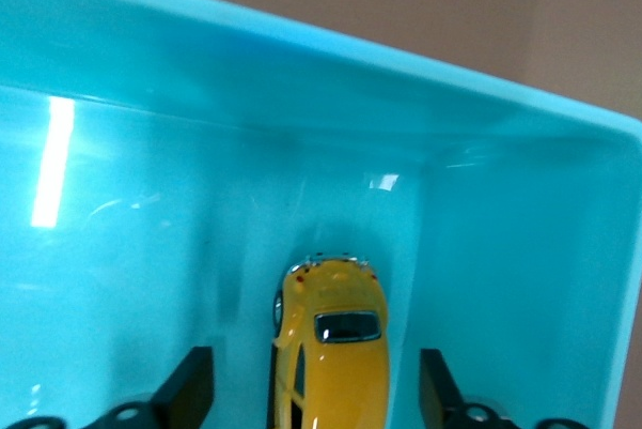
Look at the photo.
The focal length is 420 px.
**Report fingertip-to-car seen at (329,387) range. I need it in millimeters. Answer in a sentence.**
Measured at the fingertips, my distance to the car seen at (329,387) is 18mm.

